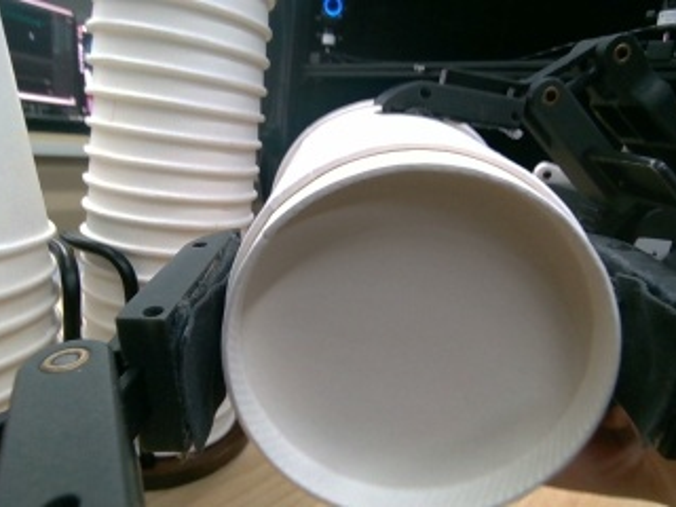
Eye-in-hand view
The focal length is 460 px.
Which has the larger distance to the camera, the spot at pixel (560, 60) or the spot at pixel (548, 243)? spot at pixel (560, 60)
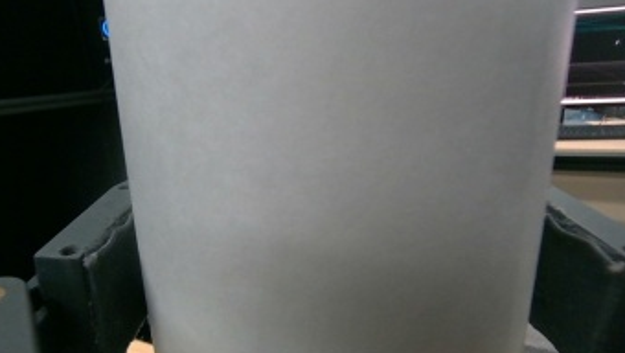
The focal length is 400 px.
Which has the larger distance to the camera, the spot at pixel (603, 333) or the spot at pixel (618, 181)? spot at pixel (618, 181)
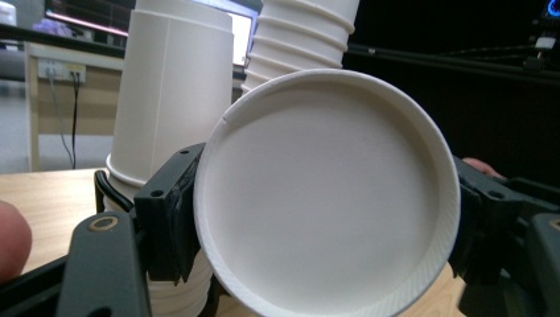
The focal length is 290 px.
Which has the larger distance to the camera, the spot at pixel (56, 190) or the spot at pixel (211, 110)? spot at pixel (56, 190)
